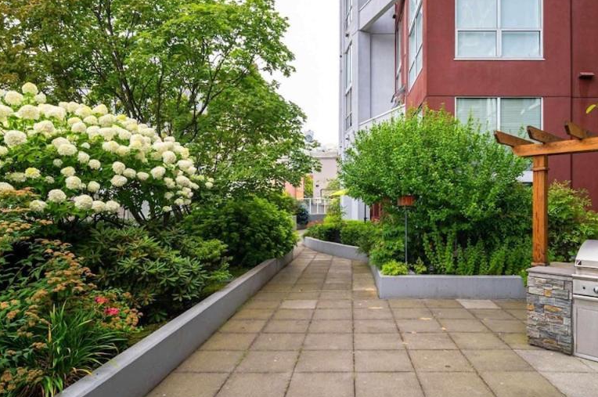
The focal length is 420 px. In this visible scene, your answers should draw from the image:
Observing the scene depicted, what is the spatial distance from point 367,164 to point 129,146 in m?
4.32

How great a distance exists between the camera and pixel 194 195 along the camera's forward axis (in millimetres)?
8069

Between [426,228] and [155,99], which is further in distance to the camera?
[155,99]

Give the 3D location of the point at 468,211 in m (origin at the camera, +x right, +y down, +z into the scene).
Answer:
(3.12, 0.23, 7.38)

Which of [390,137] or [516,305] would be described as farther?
[390,137]

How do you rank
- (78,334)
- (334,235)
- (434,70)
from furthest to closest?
(334,235)
(434,70)
(78,334)

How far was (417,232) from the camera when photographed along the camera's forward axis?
8.43 m

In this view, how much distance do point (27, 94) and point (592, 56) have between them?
1243 cm

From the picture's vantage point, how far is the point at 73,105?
6.15 m

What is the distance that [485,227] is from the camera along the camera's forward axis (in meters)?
8.06

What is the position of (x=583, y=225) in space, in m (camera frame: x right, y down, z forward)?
(5.59, 0.54, 7.64)

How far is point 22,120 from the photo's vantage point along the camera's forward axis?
565 centimetres

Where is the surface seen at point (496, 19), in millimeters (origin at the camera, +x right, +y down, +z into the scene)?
(5347, -4839, 10531)

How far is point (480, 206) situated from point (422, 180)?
3.81 ft

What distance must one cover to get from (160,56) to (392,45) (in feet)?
39.7

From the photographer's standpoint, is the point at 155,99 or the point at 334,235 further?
the point at 334,235

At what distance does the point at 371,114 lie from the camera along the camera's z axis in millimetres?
18353

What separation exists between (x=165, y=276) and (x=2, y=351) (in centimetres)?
233

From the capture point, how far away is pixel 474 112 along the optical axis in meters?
10.6

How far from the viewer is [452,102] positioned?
10.7 meters

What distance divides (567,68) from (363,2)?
421 inches

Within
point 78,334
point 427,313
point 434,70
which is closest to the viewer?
point 78,334

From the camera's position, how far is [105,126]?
603cm
